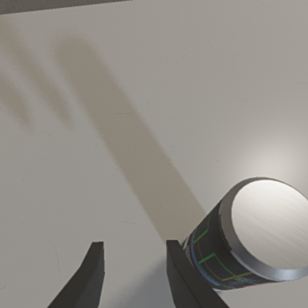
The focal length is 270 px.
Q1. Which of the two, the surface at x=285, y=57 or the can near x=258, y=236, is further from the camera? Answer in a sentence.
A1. The surface at x=285, y=57 is more distant.

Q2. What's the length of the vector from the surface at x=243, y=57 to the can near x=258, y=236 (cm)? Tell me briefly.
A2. 33.3 centimeters or so.

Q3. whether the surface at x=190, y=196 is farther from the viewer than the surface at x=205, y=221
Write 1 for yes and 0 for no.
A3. 1

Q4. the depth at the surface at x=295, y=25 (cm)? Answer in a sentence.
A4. It's 44.8 centimeters away.

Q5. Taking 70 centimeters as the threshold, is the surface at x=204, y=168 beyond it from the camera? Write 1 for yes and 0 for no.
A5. 0

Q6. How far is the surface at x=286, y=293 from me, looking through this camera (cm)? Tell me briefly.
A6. Estimated at 24.8 centimeters.

